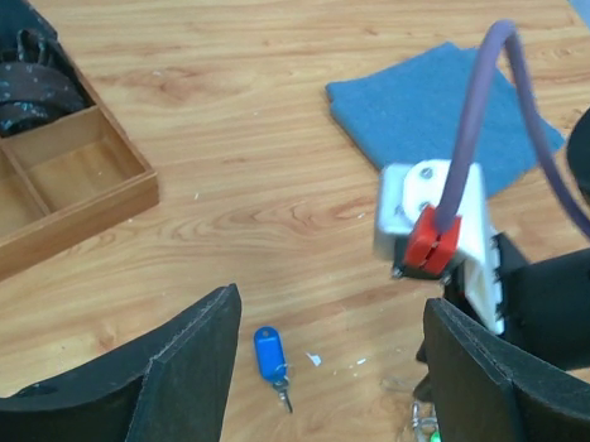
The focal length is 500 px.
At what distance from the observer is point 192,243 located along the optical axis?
1.504 feet

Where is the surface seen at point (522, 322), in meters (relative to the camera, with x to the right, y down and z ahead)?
(0.110, 0.049, 0.229)

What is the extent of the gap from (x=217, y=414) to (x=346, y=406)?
309 millimetres

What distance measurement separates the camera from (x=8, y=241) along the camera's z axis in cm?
38.1

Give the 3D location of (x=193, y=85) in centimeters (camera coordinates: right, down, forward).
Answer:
(-10.9, -14.8, 55.5)

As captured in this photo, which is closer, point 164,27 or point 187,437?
point 187,437

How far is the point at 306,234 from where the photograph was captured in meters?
0.485

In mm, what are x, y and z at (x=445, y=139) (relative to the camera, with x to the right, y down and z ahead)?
(174, -94, 565)

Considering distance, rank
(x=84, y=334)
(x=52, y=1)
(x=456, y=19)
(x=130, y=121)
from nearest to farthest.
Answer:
(x=84, y=334), (x=130, y=121), (x=52, y=1), (x=456, y=19)

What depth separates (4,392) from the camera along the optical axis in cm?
37.0

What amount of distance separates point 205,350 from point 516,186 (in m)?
0.543

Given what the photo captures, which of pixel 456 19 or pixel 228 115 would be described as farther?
pixel 456 19

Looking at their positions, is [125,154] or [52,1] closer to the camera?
[125,154]

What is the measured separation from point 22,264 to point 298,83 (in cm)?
34.5

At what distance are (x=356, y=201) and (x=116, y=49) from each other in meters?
0.310

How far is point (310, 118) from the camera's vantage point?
0.562 metres

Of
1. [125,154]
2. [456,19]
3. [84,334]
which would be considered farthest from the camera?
[456,19]

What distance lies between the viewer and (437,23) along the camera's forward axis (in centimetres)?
70.0

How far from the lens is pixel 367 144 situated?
1.766 feet

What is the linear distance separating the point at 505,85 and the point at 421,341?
1.209 feet

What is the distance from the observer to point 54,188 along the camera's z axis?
0.457 m

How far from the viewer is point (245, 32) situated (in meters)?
0.614

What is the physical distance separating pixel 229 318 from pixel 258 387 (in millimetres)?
289
